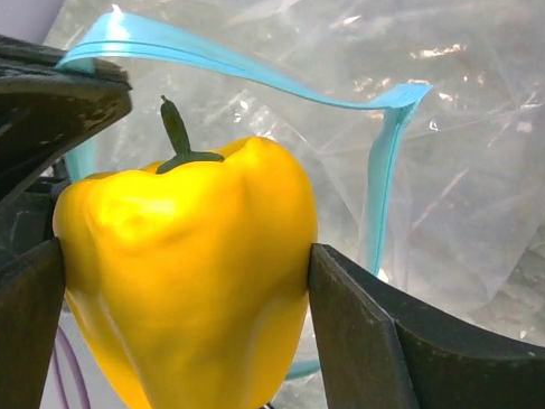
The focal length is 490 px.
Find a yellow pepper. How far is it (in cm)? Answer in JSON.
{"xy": [185, 233], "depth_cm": 11.2}
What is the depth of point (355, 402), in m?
0.100
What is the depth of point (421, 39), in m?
0.326
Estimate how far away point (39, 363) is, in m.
0.121
